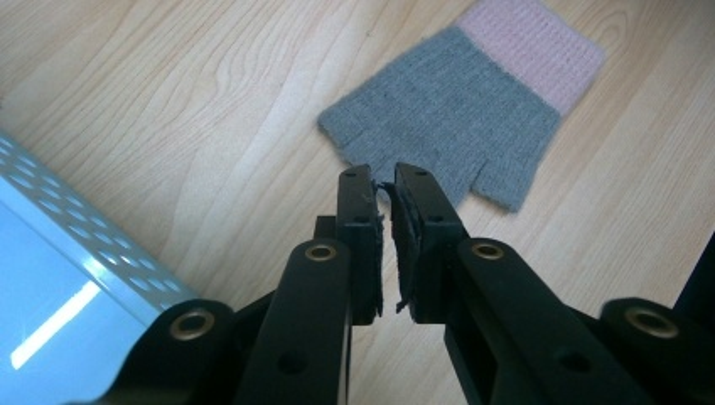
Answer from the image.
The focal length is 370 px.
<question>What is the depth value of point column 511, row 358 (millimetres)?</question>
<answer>Roughly 54 mm.</answer>
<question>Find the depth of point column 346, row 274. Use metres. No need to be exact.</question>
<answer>Roughly 0.07 m.</answer>
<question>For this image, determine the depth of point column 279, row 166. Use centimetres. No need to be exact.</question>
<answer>Roughly 20 cm.</answer>
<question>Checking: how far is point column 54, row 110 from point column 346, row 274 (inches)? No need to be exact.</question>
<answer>Roughly 8 in.</answer>
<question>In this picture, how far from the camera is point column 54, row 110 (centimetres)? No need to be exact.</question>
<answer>Roughly 20 cm.</answer>
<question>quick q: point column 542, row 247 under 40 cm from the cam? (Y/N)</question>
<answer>Y.</answer>
